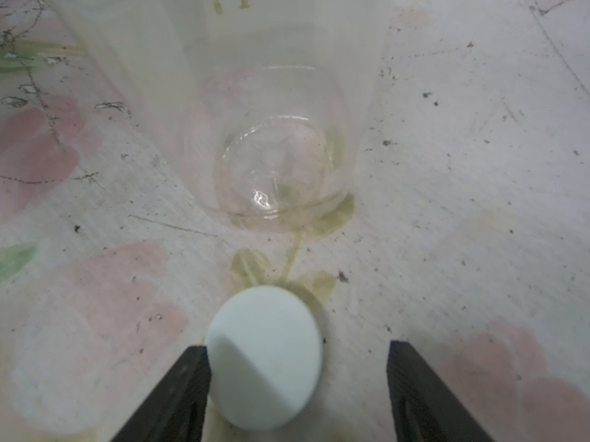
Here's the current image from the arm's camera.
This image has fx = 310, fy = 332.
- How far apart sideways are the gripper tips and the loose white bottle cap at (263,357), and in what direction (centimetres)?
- Left 1.1 centimetres.
